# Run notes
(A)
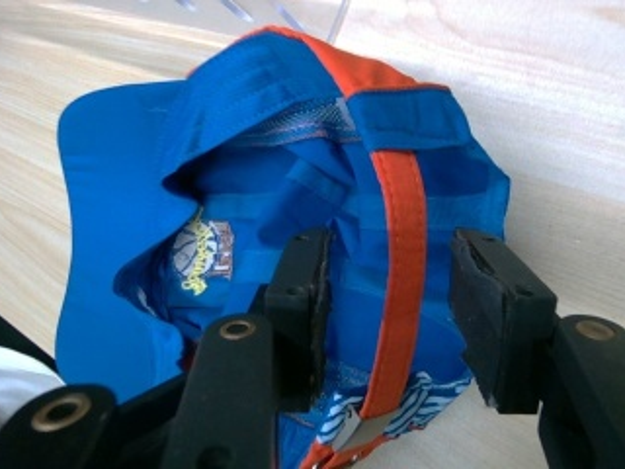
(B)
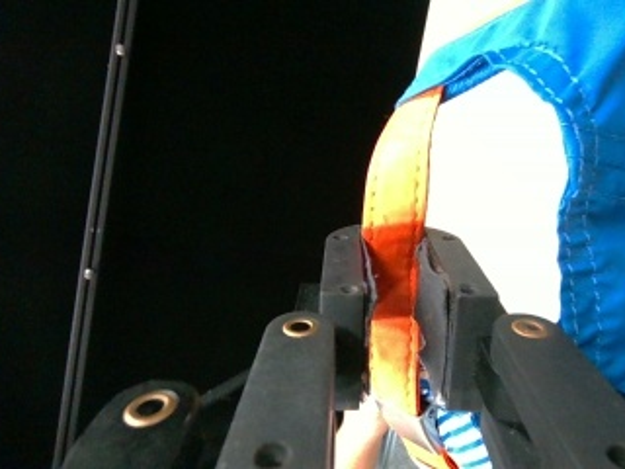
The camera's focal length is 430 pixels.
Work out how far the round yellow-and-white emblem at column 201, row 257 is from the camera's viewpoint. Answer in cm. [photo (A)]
23.3 centimeters
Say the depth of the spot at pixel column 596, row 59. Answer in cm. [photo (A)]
15.2 centimeters
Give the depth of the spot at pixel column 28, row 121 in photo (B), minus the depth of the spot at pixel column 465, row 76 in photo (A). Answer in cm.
83.7 centimeters
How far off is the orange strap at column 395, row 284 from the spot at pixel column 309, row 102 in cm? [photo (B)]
120.9 centimeters
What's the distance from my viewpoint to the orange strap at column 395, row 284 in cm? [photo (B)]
11.4 centimeters
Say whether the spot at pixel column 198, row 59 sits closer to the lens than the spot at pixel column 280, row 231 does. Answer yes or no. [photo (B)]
yes
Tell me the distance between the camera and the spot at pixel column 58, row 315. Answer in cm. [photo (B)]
111.0 centimeters
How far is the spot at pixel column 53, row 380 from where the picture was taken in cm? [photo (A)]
39.1 centimeters
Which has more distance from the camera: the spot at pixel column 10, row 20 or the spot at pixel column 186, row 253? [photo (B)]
the spot at pixel column 186, row 253
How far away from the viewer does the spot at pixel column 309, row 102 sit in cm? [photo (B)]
125.4 centimeters
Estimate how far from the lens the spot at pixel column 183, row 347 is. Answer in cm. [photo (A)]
22.4 centimeters
